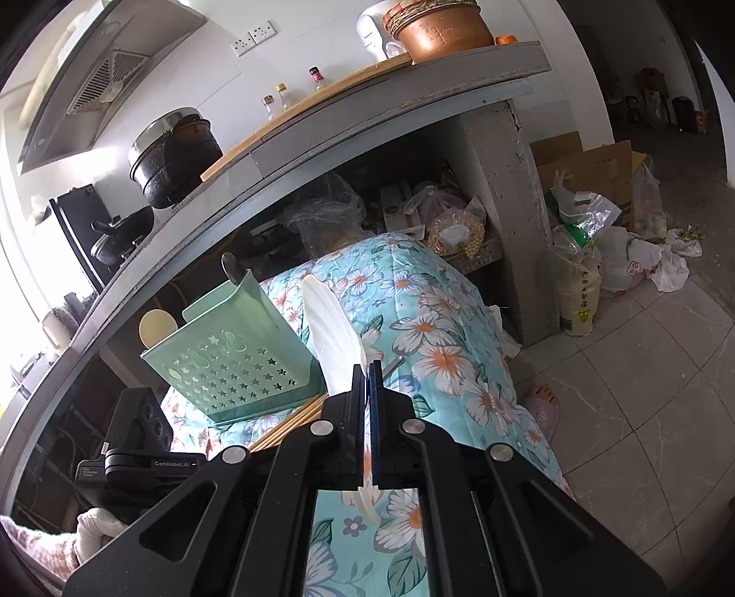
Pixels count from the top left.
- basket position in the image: 230,349
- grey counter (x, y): 368,115
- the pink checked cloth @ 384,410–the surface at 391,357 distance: can't see any pink checked cloth
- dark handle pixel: 230,267
